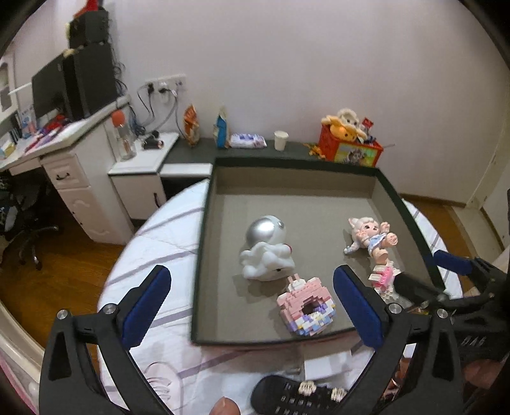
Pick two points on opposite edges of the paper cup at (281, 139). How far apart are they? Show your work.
Actual size ≈ 11.2 cm
Edge pixels: (281, 130), (281, 151)
Apparent size = 151 − 130 = 21 px
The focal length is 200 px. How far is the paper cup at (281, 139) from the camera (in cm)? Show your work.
Depth = focal length × actual size / apparent size = 200 × 11.2 / 21 = 106.7 cm
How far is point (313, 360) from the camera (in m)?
0.132
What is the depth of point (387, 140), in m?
1.059
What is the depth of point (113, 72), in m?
0.658
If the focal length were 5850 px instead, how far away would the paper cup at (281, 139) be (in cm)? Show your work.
Depth = focal length × actual size / apparent size = 5850 × 11.2 / 21 = 3120.0 cm
